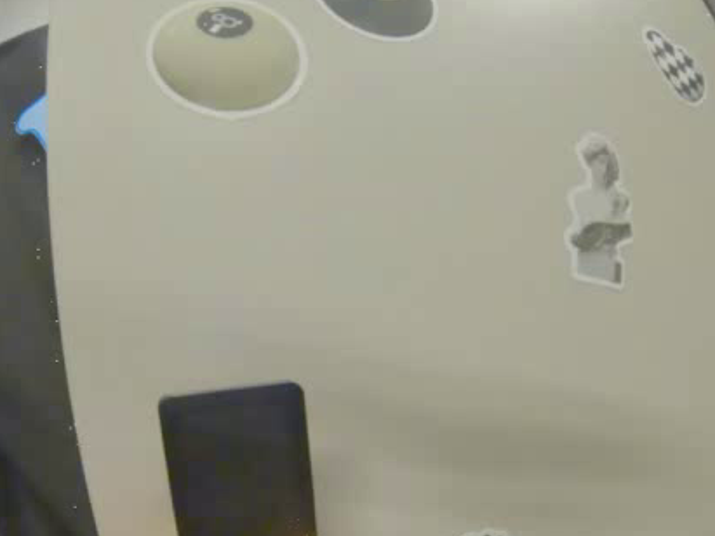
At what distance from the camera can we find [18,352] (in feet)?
2.734

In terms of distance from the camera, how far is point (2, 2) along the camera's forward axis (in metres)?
1.217

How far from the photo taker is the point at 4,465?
792mm

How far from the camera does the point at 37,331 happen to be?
2.770ft
